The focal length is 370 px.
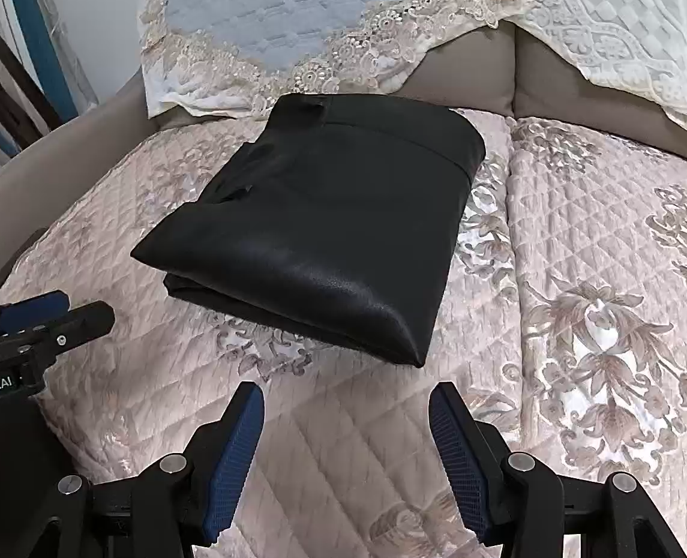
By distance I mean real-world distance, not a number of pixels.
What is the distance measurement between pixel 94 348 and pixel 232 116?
479mm

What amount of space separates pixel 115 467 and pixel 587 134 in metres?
0.647

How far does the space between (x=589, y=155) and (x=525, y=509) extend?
0.479 metres

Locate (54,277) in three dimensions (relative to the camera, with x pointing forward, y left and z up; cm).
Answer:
(35.0, 35.4, 0.8)

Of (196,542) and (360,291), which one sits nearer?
(196,542)

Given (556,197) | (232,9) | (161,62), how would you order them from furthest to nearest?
(161,62)
(232,9)
(556,197)

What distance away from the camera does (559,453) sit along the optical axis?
0.164 m

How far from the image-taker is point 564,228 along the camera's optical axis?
0.986 feet

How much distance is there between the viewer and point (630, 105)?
0.368 metres

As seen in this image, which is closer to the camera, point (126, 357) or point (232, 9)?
point (126, 357)

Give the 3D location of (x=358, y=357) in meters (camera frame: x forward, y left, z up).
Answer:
(0.231, -0.010, -0.050)

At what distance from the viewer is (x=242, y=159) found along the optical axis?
29.8 centimetres

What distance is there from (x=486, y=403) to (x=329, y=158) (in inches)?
8.24

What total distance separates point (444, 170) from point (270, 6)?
432mm

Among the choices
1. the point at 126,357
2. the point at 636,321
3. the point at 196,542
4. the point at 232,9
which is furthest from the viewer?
the point at 232,9

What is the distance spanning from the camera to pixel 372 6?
0.421 metres

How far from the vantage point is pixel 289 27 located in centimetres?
47.1

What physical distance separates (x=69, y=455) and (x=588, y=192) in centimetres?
53.9

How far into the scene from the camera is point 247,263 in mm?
215

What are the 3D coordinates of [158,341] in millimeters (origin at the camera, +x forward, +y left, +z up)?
(258, 144, -47)

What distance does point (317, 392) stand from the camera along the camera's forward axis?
0.216 metres

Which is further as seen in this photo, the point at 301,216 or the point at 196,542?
the point at 301,216

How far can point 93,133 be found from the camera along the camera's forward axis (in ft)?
1.837
